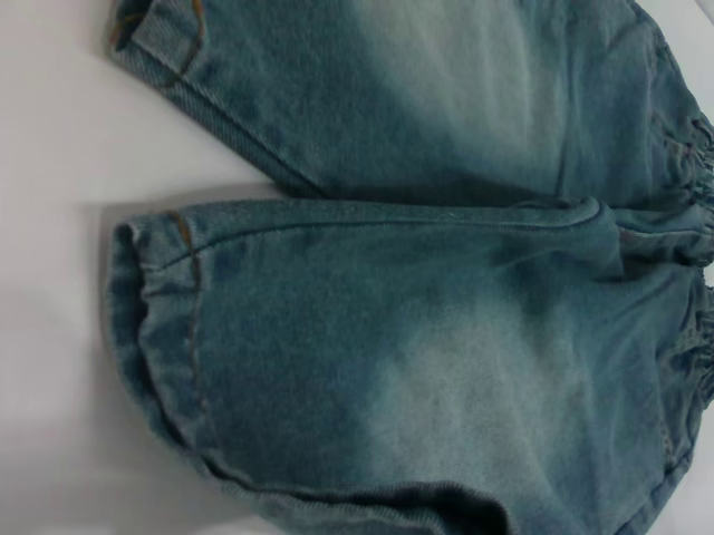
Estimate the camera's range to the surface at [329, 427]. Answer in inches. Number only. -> 9.1
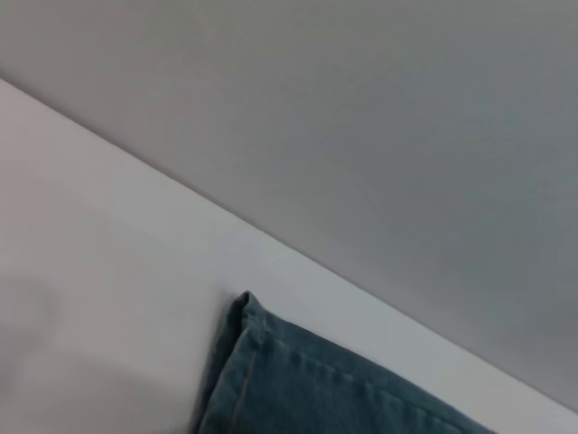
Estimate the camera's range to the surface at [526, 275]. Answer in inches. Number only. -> 14.8
